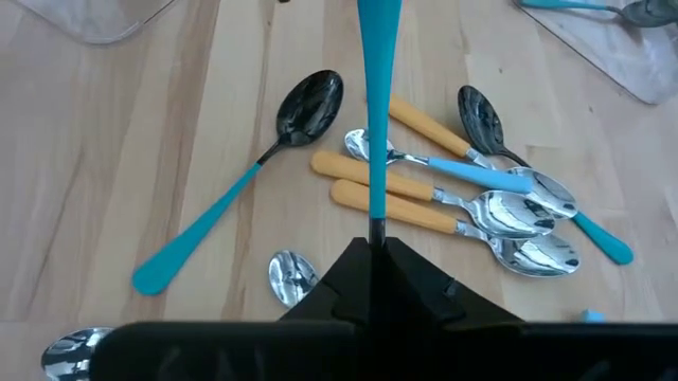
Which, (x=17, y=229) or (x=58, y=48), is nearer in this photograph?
(x=17, y=229)

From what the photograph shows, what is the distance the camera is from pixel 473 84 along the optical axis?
323 mm

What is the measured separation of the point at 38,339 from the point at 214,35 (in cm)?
24.6

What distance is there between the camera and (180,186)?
0.24m

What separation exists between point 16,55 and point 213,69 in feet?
0.46

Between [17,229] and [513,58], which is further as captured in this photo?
[513,58]

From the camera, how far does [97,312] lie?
0.20 meters

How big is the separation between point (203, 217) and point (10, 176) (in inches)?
4.97

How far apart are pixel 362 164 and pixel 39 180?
21.9 cm

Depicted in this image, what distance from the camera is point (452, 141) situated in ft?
0.93

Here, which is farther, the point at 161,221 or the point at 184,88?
the point at 184,88

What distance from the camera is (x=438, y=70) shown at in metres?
0.32

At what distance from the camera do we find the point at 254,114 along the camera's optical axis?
0.27 meters

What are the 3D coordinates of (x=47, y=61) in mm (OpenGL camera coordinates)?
(-220, 98, -252)

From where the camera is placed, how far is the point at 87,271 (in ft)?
0.68

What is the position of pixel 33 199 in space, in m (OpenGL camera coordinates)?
(-0.198, -0.005, -0.217)

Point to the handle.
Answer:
(376, 224)

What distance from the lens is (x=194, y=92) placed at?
0.27 metres

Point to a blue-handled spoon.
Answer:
(378, 118)
